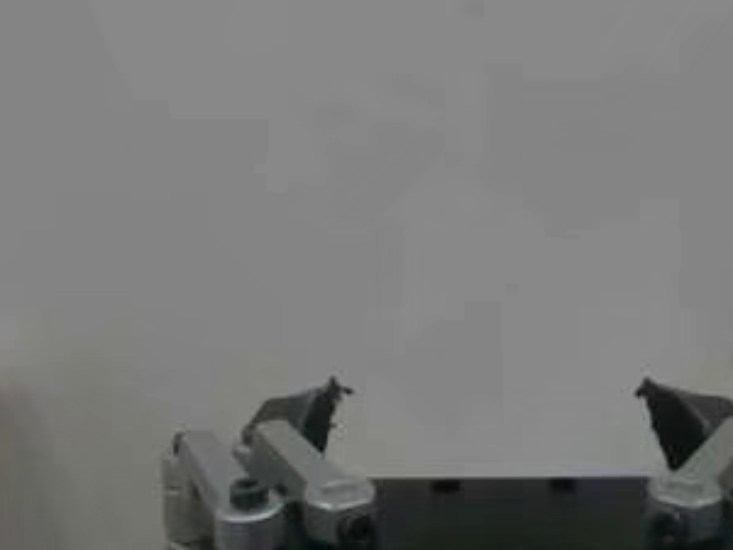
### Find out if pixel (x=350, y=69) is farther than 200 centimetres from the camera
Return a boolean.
false

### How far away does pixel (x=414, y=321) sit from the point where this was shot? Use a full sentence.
The camera sees pixel (x=414, y=321) at a depth of 70.7 centimetres.

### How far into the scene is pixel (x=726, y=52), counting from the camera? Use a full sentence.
In camera coordinates, pixel (x=726, y=52) has a depth of 62.1 centimetres.

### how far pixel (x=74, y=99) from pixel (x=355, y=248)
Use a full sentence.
The distance separating pixel (x=74, y=99) and pixel (x=355, y=248) is roughly 27.7 centimetres.

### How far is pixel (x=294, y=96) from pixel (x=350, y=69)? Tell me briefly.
Straight-line distance, pixel (x=294, y=96) to pixel (x=350, y=69): 5.3 centimetres.

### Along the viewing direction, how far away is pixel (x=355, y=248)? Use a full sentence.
In this image, the depth of pixel (x=355, y=248) is roughly 70.0 centimetres.

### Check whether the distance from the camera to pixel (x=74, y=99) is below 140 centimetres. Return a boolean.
true

